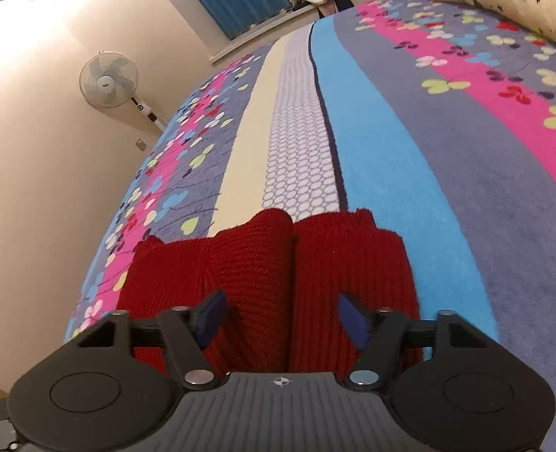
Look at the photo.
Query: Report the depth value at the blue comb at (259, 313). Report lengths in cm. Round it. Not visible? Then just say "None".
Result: None
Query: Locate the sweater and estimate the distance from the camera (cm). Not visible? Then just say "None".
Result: (285, 271), 16 cm
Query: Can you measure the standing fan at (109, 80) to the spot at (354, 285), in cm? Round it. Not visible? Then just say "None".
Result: It comes to 201 cm.
